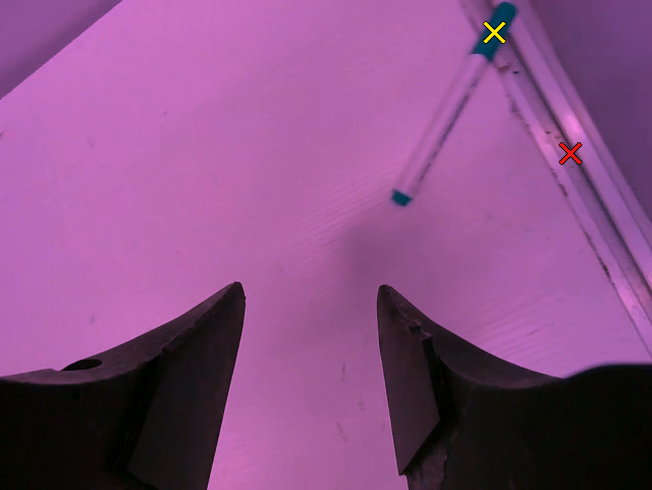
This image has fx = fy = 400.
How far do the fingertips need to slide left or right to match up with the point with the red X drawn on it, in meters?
Around 0.146 meters to the right.
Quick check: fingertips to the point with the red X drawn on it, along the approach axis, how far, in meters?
I'd say 0.106 meters.
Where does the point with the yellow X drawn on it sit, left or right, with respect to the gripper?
I'd say right.
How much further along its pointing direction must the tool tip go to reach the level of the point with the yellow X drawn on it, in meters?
0.151 meters along the approach axis.
